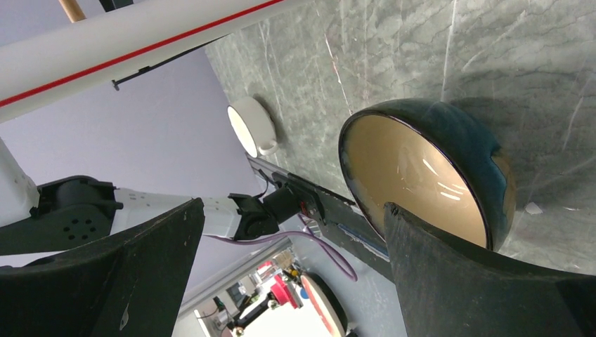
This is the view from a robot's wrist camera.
the spot at (x=572, y=88) camera range	14.8 centimeters
the spot at (x=160, y=228) camera range	10.5 centimeters
the spot at (x=342, y=288) camera range	70.8 centimeters
the spot at (x=232, y=133) camera range	83.9 centimeters
the spot at (x=450, y=177) camera range	22.8 centimeters
